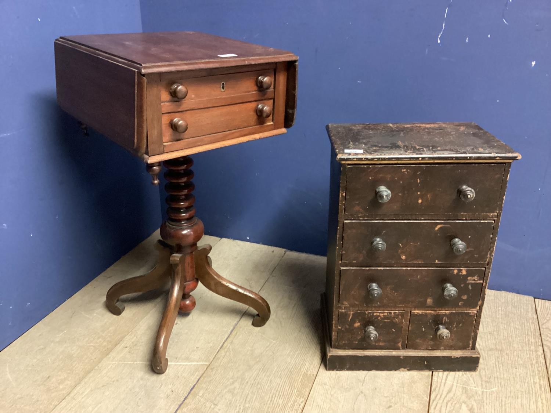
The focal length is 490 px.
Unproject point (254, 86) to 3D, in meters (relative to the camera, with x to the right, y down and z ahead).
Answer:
(-0.05, -0.30, 1.23)

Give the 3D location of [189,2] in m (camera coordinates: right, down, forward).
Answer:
(-0.31, -0.74, 1.77)

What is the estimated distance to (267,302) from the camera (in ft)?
5.54

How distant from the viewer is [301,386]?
1.37m

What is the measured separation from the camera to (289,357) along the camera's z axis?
1467 mm

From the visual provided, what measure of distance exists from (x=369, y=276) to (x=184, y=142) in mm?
604

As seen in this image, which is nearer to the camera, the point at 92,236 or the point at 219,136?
the point at 219,136

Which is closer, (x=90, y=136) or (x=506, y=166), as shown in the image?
(x=506, y=166)

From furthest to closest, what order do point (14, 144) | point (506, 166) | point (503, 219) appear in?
point (503, 219), point (14, 144), point (506, 166)

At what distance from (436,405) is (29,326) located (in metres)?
1.26

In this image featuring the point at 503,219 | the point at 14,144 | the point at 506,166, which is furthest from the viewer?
the point at 503,219

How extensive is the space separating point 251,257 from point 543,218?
107cm

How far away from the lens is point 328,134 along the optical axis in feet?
4.43

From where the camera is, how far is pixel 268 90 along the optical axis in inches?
49.6

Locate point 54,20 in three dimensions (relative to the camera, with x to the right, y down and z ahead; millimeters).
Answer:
(-677, -572, 1491)

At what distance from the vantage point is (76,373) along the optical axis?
4.57ft

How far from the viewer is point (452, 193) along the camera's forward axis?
47.1 inches

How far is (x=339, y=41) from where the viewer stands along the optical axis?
5.35 ft

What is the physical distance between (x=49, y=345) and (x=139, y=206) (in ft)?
2.32

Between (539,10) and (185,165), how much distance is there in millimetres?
1119

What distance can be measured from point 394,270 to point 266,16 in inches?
38.6

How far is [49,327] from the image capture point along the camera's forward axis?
1574mm
